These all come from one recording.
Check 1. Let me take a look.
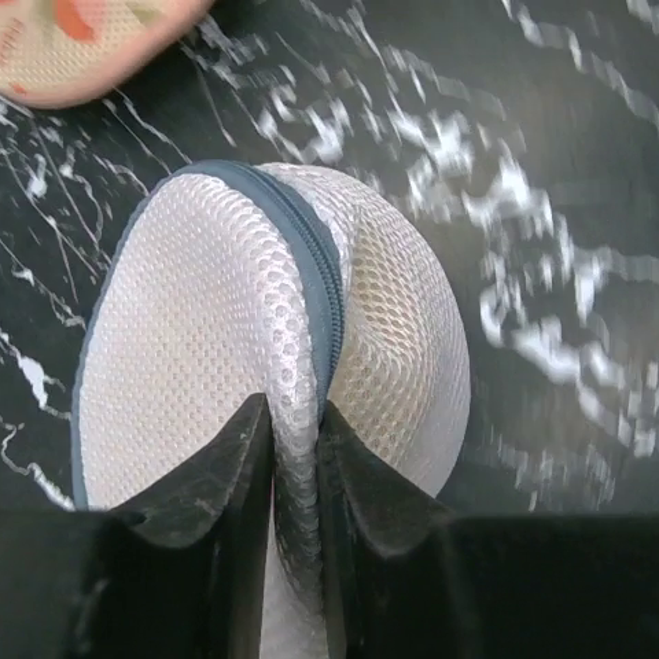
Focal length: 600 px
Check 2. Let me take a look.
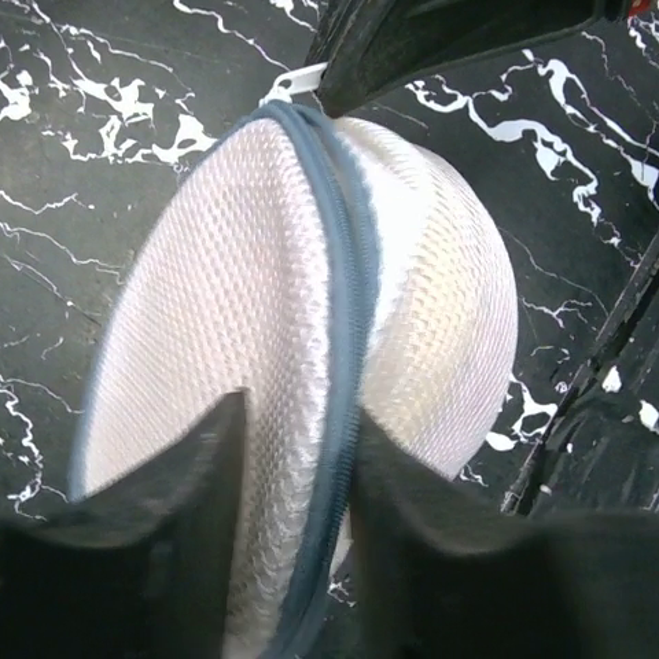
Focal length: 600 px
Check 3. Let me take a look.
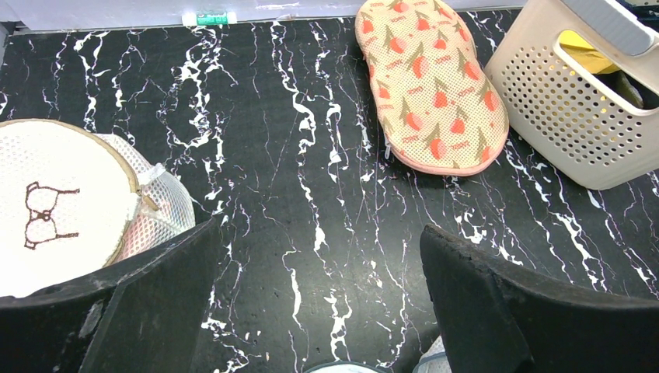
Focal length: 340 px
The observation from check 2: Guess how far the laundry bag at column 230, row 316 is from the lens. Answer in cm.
roughly 14.4 cm
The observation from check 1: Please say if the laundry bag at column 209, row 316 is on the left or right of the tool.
left
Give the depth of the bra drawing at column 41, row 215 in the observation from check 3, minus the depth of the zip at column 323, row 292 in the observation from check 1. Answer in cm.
14.4 cm
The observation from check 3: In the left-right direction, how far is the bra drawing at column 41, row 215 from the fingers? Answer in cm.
left 23.1 cm
